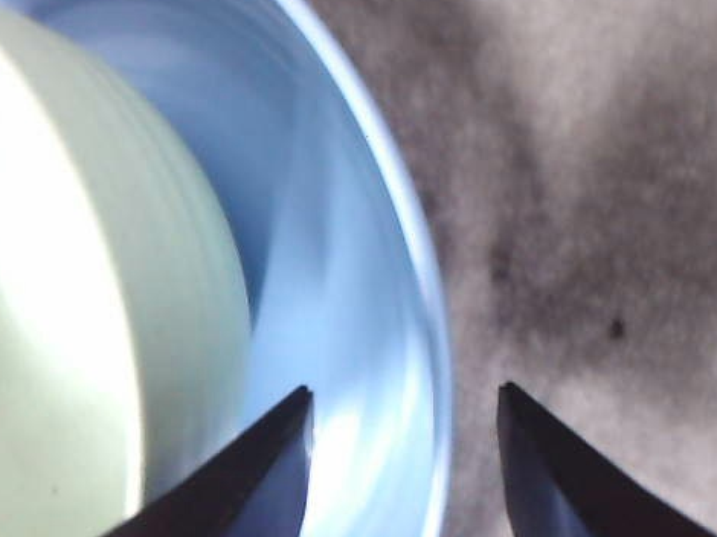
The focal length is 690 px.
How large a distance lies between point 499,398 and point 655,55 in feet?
0.209

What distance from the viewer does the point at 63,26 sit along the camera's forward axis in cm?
17.0

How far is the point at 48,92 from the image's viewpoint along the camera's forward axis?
0.111 meters

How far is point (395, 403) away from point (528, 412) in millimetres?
46

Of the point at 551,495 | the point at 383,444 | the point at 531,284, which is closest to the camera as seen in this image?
the point at 551,495

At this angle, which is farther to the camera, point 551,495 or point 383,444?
point 383,444

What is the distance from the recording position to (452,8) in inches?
5.00

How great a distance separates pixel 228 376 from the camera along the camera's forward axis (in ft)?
0.458

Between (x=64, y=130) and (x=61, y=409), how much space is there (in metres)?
0.099

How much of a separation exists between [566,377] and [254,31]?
0.313 ft

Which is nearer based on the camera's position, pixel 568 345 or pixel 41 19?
pixel 568 345

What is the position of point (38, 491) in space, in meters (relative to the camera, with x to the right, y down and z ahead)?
(-0.077, 0.054, 0.175)

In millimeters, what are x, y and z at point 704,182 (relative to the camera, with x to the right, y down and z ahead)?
(58, -14, 112)

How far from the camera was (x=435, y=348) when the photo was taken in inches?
5.18

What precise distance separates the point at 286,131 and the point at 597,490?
0.098 metres

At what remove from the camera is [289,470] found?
105mm

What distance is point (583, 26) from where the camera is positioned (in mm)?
116

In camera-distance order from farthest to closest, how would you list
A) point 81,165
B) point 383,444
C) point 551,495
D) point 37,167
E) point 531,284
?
point 37,167
point 383,444
point 531,284
point 81,165
point 551,495

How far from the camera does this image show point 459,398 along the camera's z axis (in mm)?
144

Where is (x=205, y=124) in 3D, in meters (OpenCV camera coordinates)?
(-0.035, -0.033, 0.161)

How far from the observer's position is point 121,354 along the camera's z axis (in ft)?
0.358

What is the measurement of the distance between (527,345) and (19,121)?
130mm

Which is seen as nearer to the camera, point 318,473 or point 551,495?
point 551,495
